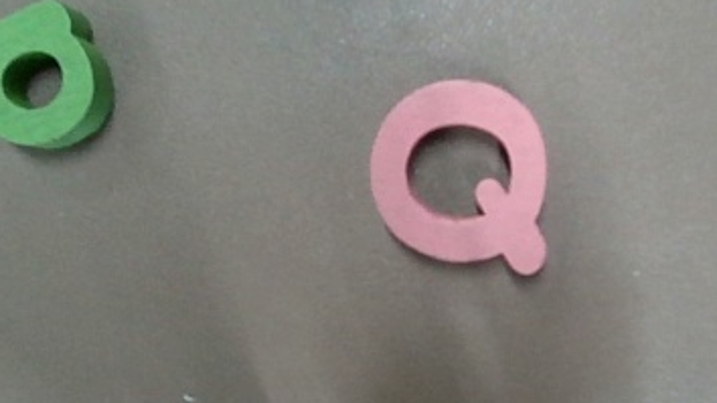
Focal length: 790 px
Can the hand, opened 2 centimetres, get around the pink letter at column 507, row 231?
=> No
